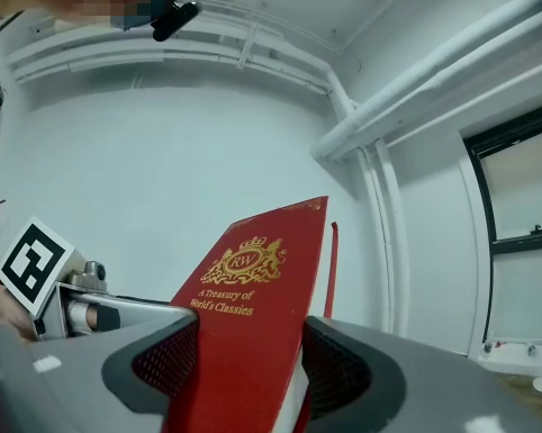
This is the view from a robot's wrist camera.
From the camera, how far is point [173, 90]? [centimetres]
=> 123.8
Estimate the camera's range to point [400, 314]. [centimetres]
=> 119.0
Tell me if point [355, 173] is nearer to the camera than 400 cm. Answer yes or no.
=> Yes
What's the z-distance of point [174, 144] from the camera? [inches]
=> 44.6
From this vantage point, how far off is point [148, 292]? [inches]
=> 32.5
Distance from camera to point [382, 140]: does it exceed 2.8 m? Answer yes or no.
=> No
